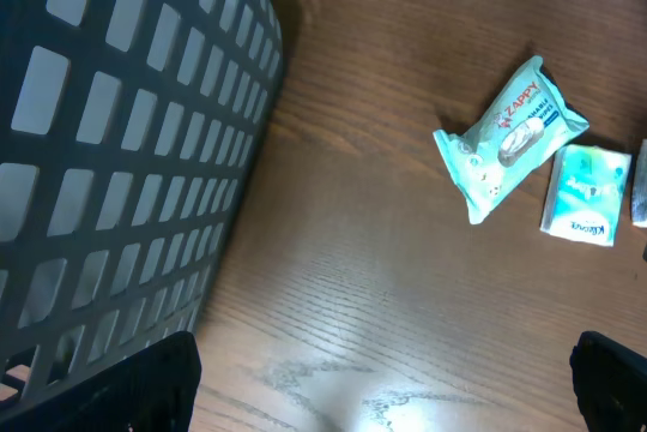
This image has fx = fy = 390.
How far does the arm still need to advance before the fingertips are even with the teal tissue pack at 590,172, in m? Around 0.218m forward.
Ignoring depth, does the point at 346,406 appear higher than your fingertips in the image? No.
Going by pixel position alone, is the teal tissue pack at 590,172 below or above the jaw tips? The teal tissue pack at 590,172 appears above the jaw tips in the camera image.
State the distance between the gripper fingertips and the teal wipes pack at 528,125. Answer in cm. The fingertips are 25.3cm from the teal wipes pack at 528,125.
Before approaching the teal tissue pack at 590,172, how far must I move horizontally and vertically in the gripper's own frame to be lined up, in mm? Aligning the claw with the teal tissue pack at 590,172 in gripper coordinates takes 163mm to the right and 30mm down.
